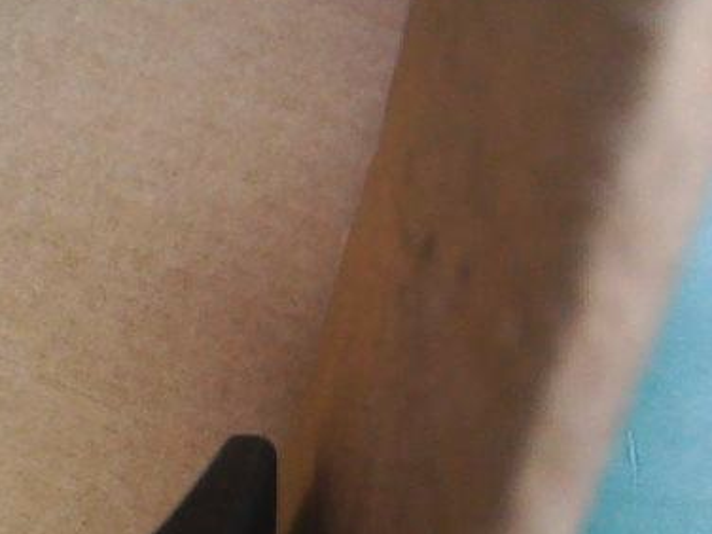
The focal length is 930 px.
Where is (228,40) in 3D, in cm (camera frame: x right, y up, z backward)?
(-2.6, 4.6, -18.9)

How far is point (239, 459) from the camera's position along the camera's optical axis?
4.34 inches

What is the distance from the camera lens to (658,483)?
7.74 inches

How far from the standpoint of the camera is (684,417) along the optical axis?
0.636 feet

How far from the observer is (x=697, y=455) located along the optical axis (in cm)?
19.5

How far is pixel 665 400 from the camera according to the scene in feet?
0.637

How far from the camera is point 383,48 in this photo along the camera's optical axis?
0.183 meters

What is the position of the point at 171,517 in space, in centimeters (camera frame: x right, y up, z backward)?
(-1.9, -2.6, -9.6)

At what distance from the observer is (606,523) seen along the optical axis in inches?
7.85

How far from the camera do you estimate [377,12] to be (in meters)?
0.183

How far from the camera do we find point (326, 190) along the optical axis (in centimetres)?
18.9

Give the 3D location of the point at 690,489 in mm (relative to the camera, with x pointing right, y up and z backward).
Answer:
(69, -46, -196)
